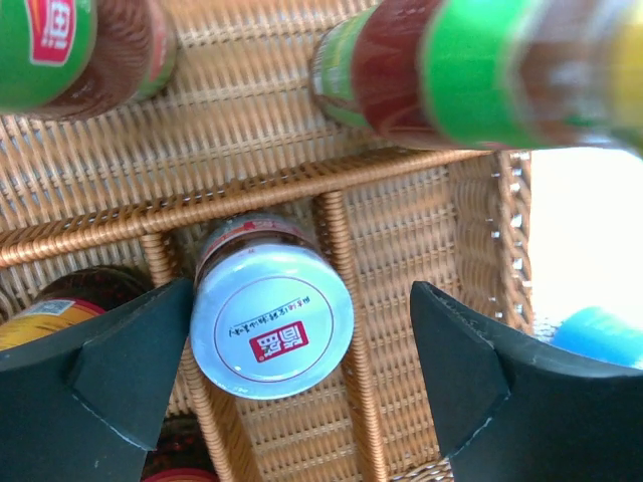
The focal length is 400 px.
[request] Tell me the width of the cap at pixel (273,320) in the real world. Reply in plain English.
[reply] The span of the cap at pixel (273,320) from edge to edge is 5.9 centimetres.
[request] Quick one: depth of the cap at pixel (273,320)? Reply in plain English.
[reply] The distance from the camera to the cap at pixel (273,320) is 14.2 centimetres.
